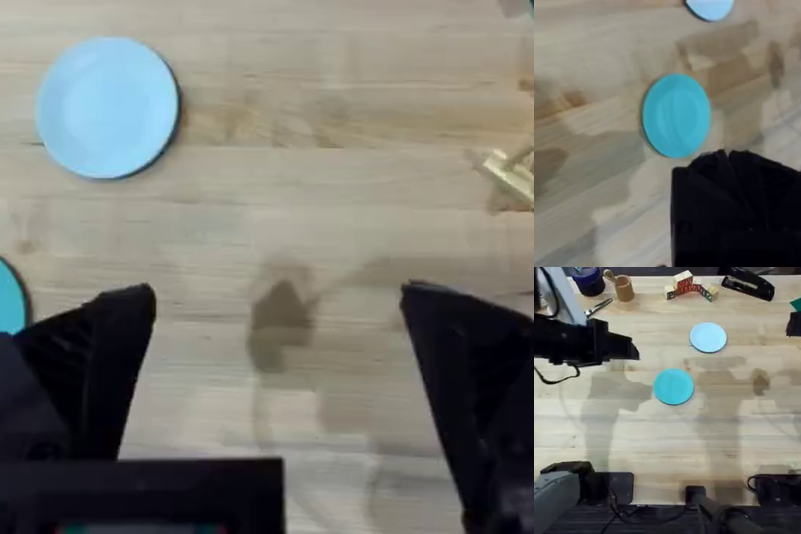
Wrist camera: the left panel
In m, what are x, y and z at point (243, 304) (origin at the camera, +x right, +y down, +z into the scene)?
(-0.017, 0.028, 0.410)

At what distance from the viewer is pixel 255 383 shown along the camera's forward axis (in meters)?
0.405

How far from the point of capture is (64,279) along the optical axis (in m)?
0.428

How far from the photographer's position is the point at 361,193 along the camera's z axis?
40.5 centimetres

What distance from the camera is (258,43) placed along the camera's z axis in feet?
1.389

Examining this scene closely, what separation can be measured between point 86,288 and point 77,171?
0.302 feet

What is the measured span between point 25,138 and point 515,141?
0.381 m

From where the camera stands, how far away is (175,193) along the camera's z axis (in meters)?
0.422

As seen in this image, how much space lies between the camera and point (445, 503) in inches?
15.06

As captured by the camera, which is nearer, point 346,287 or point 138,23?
point 346,287

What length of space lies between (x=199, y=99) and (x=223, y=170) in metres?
0.060

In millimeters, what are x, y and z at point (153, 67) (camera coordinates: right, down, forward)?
(-89, -157, 424)

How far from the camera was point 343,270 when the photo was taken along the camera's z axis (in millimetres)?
403

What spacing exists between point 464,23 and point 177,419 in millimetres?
369

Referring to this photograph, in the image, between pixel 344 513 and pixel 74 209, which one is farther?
pixel 74 209

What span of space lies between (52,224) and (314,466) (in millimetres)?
274

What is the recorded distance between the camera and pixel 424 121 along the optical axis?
404 millimetres

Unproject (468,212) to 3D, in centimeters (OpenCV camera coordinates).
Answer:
(14.7, -4.0, 39.5)

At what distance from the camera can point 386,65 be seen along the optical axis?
0.410m

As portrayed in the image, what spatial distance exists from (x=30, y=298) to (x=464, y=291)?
0.332 meters

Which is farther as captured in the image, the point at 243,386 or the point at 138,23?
the point at 138,23
